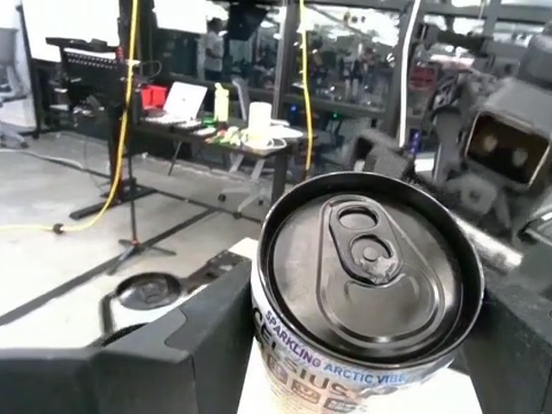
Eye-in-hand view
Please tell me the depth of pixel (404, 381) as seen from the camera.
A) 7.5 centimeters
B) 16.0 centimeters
A)

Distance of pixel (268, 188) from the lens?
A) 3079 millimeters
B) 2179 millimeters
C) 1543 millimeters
A)

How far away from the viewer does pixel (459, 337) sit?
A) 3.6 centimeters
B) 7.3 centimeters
B)

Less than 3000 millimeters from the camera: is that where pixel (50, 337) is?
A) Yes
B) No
A)

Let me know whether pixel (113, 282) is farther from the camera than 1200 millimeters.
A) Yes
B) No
A)

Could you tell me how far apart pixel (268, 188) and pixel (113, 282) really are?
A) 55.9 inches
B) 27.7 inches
A)

